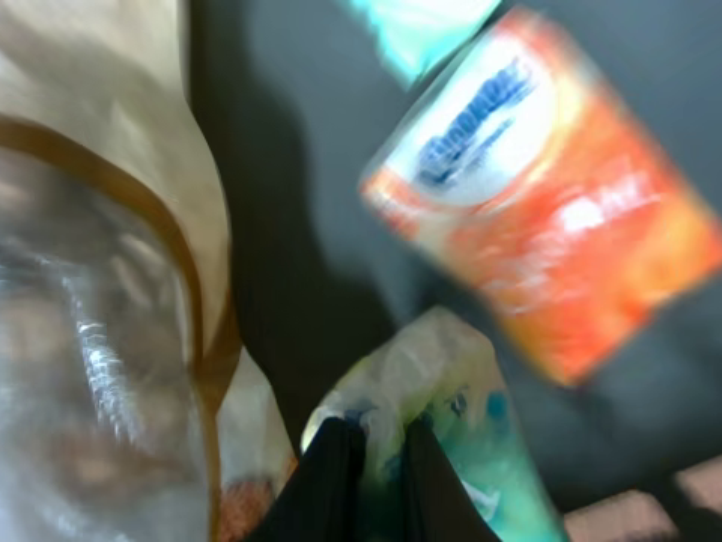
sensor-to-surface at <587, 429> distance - 0.147 m
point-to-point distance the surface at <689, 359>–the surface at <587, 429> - 0.037 m
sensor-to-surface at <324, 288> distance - 0.142 m
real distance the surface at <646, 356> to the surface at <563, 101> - 0.086 m
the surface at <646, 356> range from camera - 0.143 m
